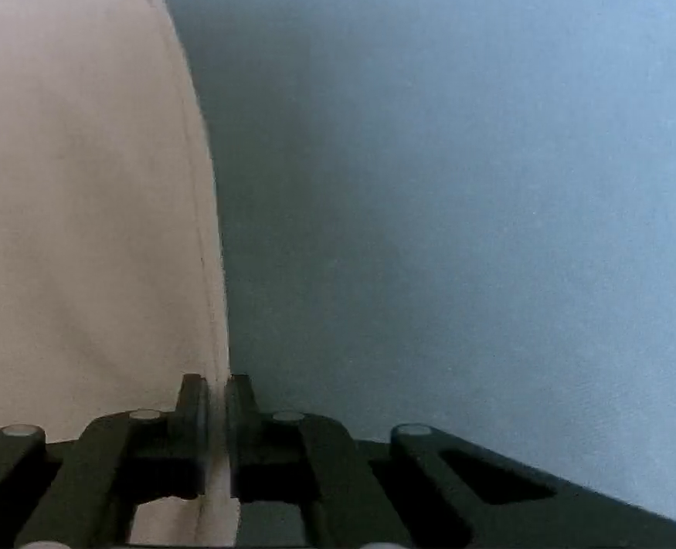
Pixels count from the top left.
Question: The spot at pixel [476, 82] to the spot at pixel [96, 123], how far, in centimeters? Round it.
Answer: 14cm

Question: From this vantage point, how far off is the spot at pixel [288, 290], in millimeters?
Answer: 175mm

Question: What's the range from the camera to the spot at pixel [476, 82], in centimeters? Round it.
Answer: 20cm

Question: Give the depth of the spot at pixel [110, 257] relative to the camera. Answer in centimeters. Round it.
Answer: 18cm

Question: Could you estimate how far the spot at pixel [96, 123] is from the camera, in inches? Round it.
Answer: 8in

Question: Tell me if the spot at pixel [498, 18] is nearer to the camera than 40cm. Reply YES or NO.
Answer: YES

